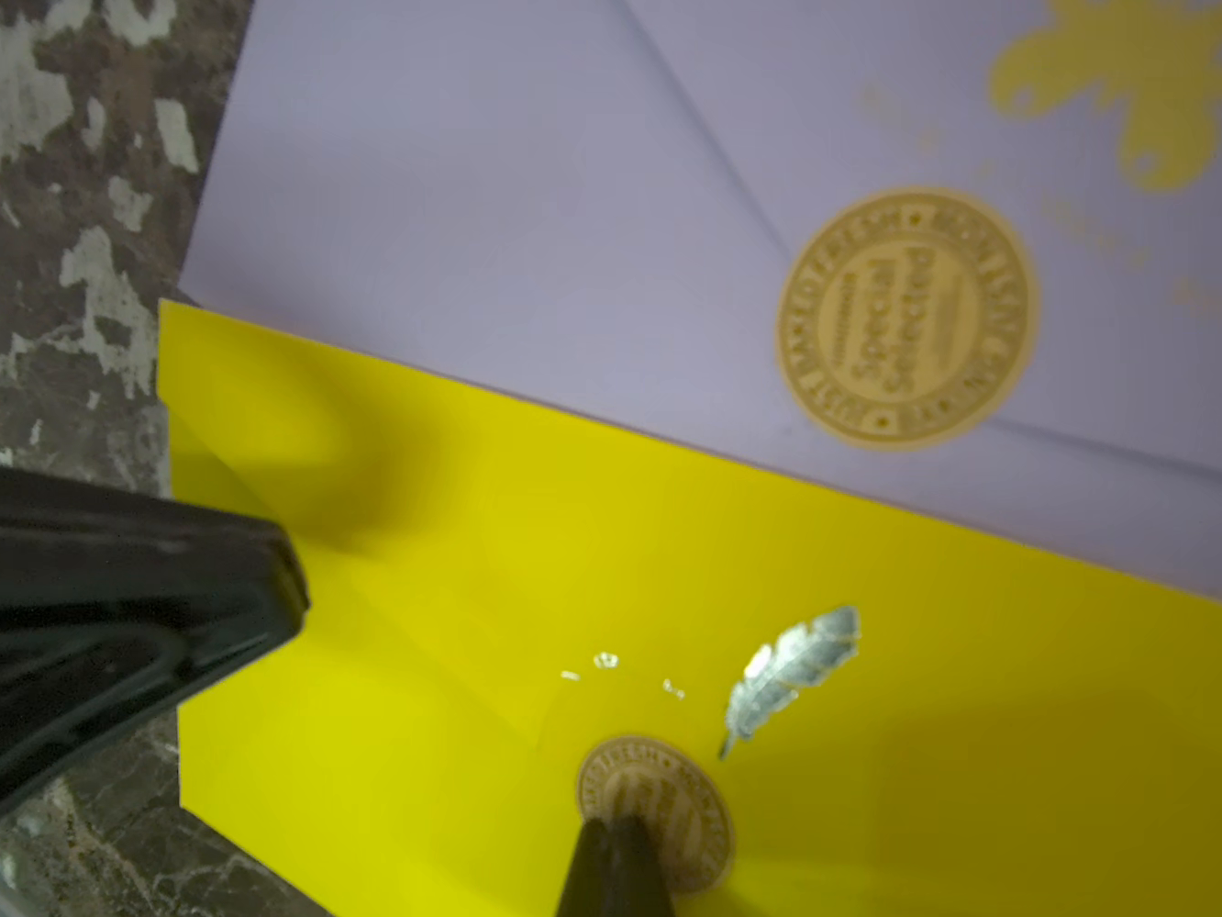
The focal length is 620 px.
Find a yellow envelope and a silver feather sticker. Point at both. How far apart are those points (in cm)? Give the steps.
Yellow envelope: pixel (1120, 814), depth ≈ 6.8 cm
Silver feather sticker: pixel (790, 665), depth ≈ 7.8 cm
Difference across the image ≈ 3.6 cm
Depth difference = 7.8 - 6.8 = 1.0 cm
Distance = √(difference across the image² + depth difference²) = √(3.6² + 1.0²) = 3.7 cm
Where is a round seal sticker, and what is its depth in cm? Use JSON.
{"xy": [905, 332], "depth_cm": 6.8}
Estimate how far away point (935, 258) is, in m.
0.066
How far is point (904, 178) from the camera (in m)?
0.066
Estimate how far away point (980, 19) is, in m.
0.062
